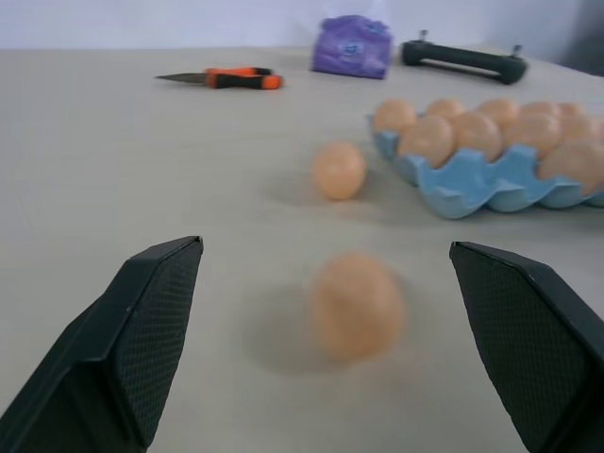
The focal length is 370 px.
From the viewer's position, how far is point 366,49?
56.5 centimetres

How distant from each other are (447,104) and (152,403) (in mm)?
313

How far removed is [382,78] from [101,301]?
1.952 ft

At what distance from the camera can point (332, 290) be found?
149 millimetres

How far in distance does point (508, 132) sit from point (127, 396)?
1.082 feet

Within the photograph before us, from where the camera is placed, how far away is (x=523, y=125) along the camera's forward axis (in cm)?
30.0

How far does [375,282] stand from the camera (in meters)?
0.15

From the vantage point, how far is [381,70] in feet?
1.89

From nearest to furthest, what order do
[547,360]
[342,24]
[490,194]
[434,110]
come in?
1. [547,360]
2. [490,194]
3. [434,110]
4. [342,24]

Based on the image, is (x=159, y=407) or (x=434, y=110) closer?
(x=159, y=407)

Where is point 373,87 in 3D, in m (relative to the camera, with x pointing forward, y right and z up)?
(0.544, 0.107, 0.207)

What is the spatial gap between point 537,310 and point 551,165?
256 millimetres

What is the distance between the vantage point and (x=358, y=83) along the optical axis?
1.811 ft

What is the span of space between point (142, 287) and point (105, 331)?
0.40 inches

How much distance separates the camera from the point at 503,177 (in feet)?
0.90

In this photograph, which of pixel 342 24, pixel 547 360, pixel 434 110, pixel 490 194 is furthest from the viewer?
pixel 342 24

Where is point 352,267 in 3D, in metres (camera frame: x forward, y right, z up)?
(0.157, 0.022, -0.017)

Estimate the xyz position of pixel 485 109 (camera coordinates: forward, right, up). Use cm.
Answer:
(33.3, 16.8, 10.8)

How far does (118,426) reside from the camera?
0.205 feet

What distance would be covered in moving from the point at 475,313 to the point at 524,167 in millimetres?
232

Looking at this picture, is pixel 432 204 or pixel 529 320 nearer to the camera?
pixel 529 320

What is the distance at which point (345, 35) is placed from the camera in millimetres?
566

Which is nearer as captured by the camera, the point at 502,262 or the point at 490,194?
the point at 502,262
